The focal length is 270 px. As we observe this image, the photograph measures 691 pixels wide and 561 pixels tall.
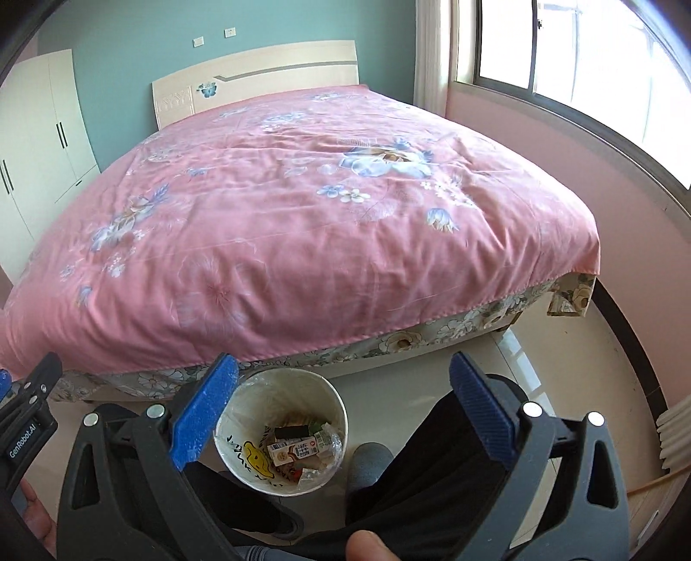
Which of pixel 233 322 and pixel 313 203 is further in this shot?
pixel 313 203

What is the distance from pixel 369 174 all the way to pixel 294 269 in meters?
0.248

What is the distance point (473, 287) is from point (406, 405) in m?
0.474

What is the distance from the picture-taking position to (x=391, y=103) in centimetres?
112.2

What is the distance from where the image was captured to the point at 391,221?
1.204ft

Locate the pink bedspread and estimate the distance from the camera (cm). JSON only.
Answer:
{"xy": [281, 224], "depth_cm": 36.4}

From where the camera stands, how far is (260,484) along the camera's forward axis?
356 mm

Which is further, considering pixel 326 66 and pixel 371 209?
pixel 326 66

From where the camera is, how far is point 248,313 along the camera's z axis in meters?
0.339

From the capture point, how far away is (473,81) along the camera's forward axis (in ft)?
4.780

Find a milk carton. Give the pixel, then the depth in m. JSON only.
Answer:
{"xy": [295, 450], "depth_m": 0.547}

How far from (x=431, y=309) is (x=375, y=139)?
1.533 ft

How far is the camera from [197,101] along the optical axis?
5.167 feet

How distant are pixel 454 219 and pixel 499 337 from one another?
67.7 cm

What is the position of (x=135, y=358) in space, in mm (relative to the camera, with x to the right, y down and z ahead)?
(-339, 124, 323)

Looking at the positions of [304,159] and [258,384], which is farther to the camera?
[304,159]

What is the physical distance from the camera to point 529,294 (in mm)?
499

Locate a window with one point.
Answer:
(583, 56)

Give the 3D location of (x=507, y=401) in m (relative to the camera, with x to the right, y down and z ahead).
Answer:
(0.056, 0.041, 0.071)

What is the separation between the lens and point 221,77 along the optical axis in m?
1.502
